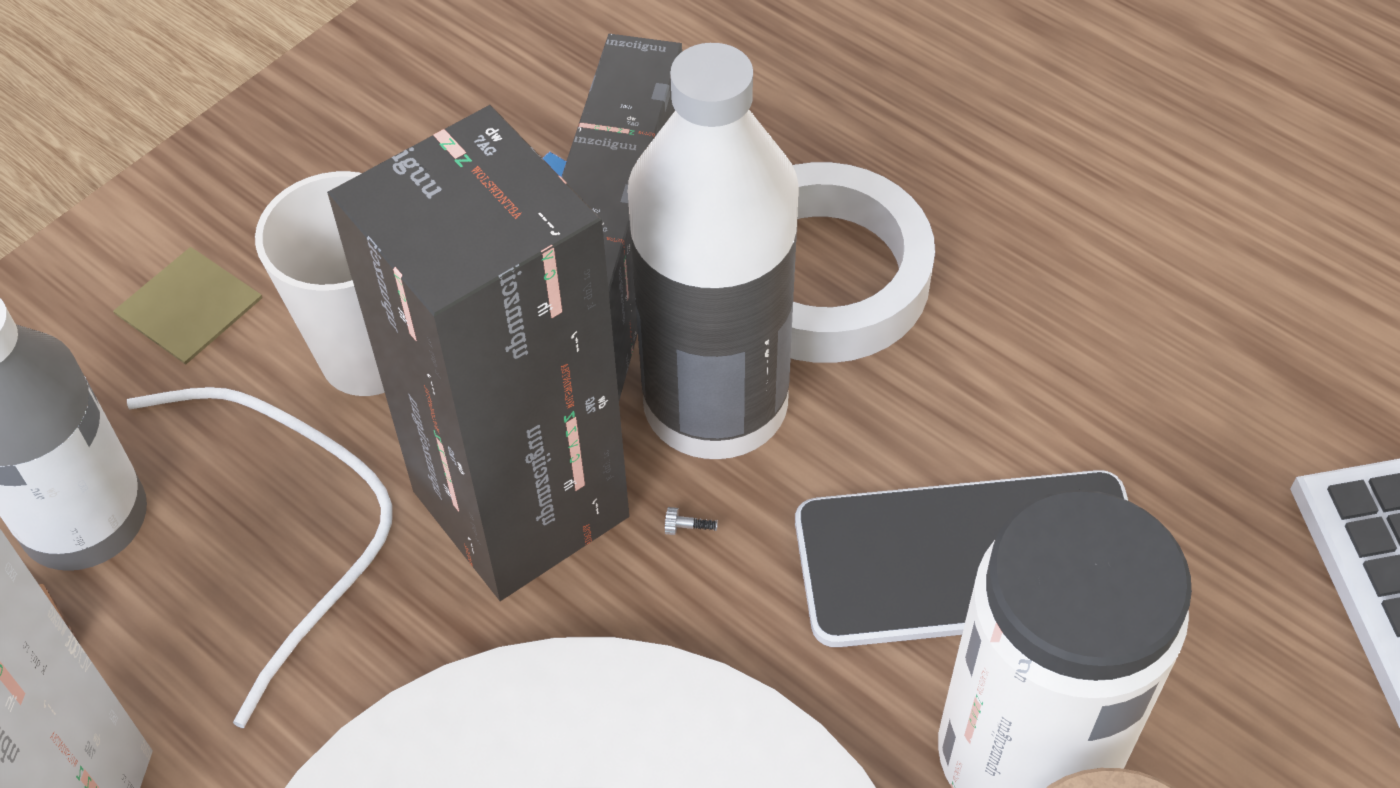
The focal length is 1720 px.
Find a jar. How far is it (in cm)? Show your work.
Location: (1064, 642)
Edges: (965, 624), (1168, 674)
Apparent span = sqrt((1168 - 965)**2 + (674 - 624)**2) = 209 px
True span ~ 6.9 cm
Distance from the camera = focal length * true span / apparent span = 1720 * 6.9 / 209 = 56.8 cm
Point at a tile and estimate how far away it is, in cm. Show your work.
Location: (188, 305)
Edges: (149, 338), (226, 271)
Apparent span = sqrt((226 - 149)**2 + (338 - 271)**2) = 102 px
True span ~ 4.9 cm
Distance from the camera = focal length * true span / apparent span = 1720 * 4.9 / 102 = 82.6 cm
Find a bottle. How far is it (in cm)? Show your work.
Location: (713, 263)
Edges: (632, 251), (795, 251)
Apparent span = 795 - 632 = 163 px
True span ~ 6.5 cm
Distance from the camera = focal length * true span / apparent span = 1720 * 6.5 / 163 = 68.6 cm
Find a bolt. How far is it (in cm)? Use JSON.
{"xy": [686, 522], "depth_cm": 74.8}
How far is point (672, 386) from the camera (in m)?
0.739
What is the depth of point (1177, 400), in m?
0.791
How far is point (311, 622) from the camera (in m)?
0.728
